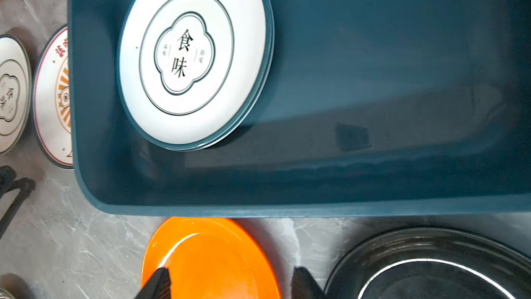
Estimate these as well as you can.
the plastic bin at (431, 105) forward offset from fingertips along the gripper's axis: 107 millimetres.
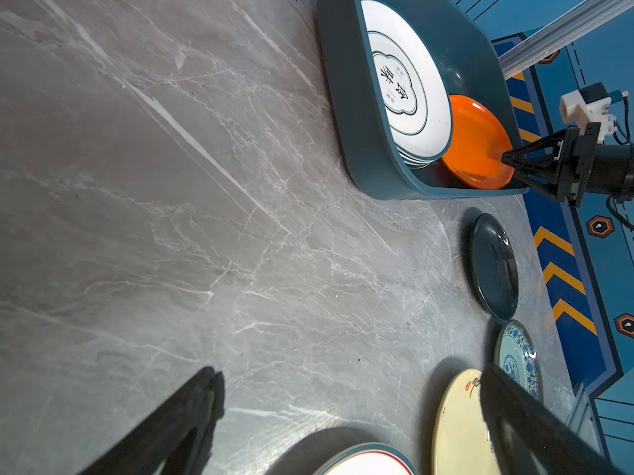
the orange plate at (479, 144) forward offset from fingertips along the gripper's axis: 374 millimetres.
